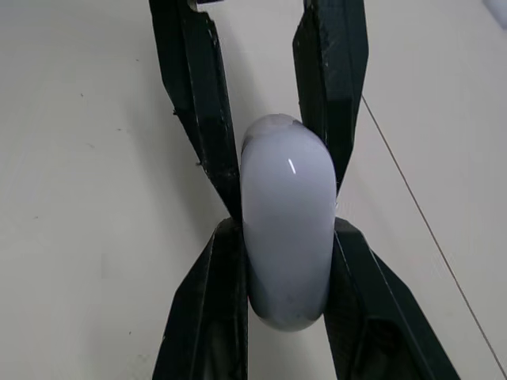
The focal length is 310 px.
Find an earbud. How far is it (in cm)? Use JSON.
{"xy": [287, 170], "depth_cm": 6.2}
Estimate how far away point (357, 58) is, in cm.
7.5
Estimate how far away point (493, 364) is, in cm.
19.6
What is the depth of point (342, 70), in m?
0.075
